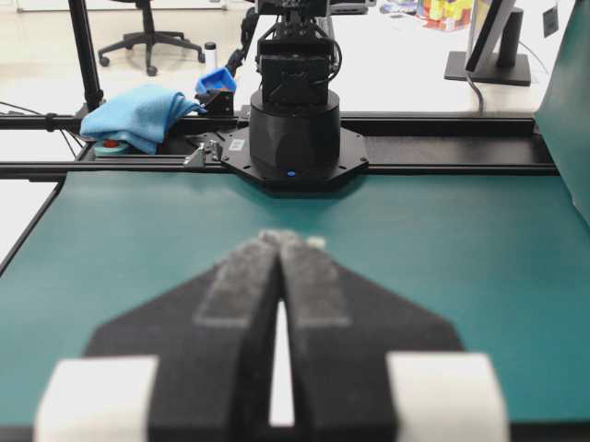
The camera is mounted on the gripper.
**Question:** Depth reading at the arm bases seen at <295, 138>?
**Answer:** 71 cm

**Question:** Could you estimate how far the blue cloth seen at <138, 116> is from the camera?
**Answer:** 83 cm

**Question:** Pixel <369, 80> farther than pixel <347, 180> by?
**Answer:** 44 cm

**Question:** Is the camera closer to pixel <548, 365> than to pixel <531, 65>?
**Answer:** yes

**Question:** Taking pixel <100, 185> as the reference, how far behind it is pixel <175, 33> in depth?
**Answer:** 289 cm

**Question:** Can you tell if pixel <382, 139> is more than 200 cm away from the camera?
**Answer:** no

**Question:** Find the real distance, not the image one, between pixel <548, 365> and the arm bases seen at <295, 138>.
**Answer:** 37 cm

